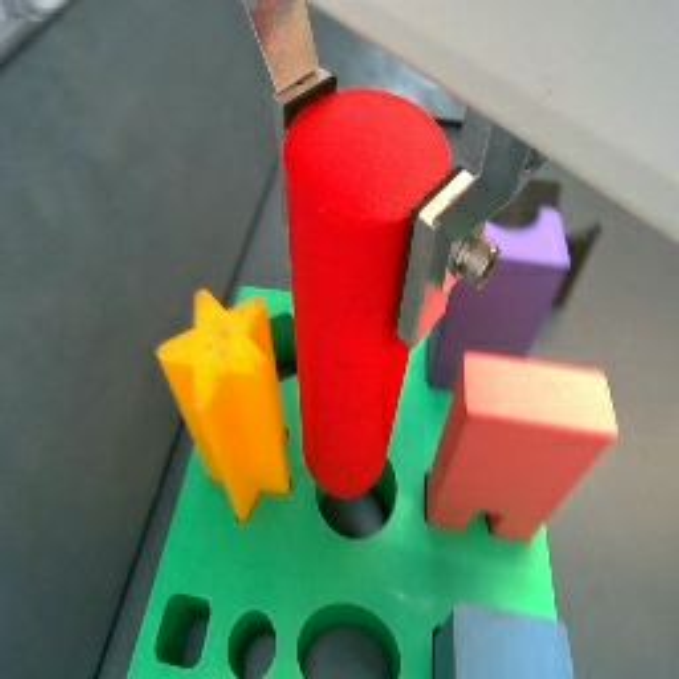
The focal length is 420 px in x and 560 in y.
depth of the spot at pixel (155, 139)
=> 385 mm
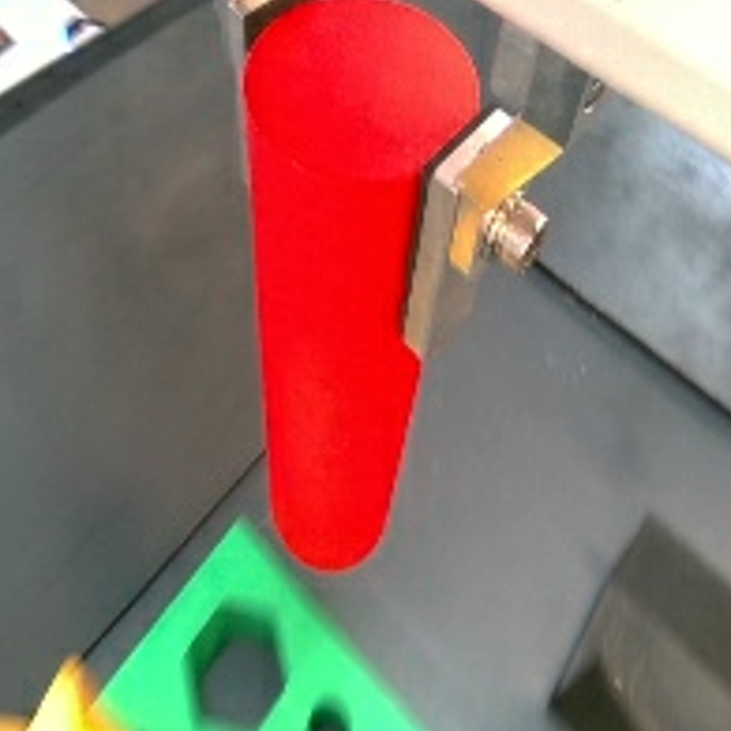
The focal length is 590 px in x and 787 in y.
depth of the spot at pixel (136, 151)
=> 337 mm
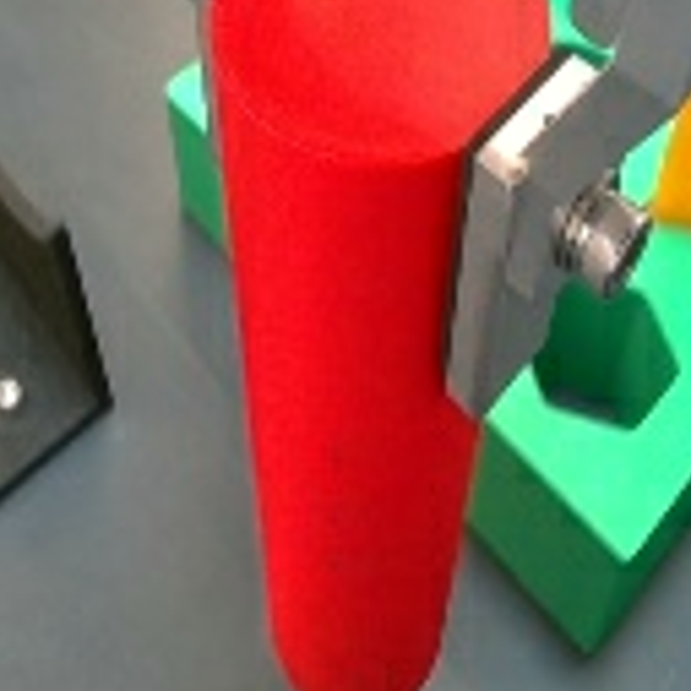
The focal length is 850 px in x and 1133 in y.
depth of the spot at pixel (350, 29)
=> 129 mm
